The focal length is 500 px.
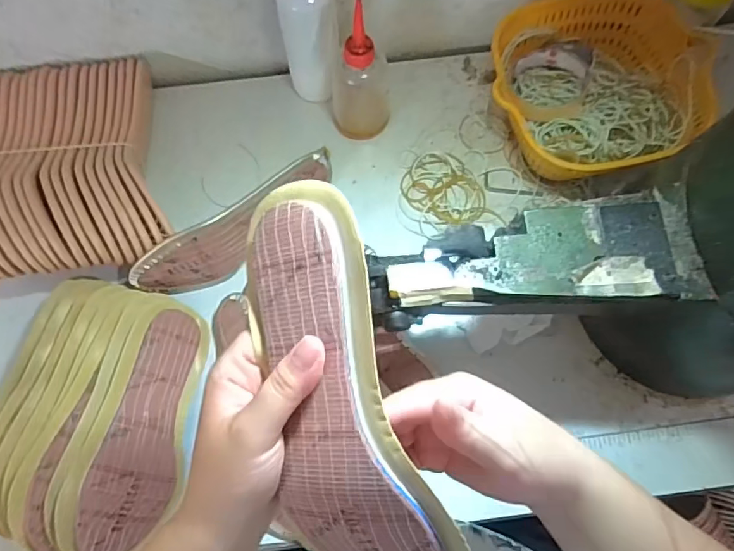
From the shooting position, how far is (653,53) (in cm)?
55.8

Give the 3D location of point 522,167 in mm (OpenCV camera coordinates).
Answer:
(175, -119, 572)

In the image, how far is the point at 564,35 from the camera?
0.572 metres

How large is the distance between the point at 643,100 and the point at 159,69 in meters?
0.532

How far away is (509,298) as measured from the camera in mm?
357

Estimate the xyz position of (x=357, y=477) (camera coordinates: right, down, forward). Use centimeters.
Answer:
(-0.5, 10.0, 24.2)

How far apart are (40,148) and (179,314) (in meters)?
0.224

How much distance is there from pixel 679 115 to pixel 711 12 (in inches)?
4.40

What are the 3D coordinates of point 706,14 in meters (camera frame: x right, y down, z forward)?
(0.354, -0.271, 0.538)

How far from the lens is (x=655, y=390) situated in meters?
0.502

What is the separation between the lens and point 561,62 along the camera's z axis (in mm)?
540

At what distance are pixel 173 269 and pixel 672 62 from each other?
563 mm

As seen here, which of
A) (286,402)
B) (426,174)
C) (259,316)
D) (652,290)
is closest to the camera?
(286,402)

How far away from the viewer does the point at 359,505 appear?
0.244 m

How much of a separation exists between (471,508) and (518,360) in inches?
6.19

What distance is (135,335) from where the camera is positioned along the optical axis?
48.7cm

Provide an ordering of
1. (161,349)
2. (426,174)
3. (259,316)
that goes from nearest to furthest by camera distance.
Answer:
(259,316)
(161,349)
(426,174)

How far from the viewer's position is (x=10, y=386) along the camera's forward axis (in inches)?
17.99

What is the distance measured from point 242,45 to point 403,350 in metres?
0.389

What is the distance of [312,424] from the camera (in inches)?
10.10

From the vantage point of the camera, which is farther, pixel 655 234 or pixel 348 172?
pixel 348 172

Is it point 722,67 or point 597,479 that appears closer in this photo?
point 597,479

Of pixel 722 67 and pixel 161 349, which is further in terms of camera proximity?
pixel 722 67
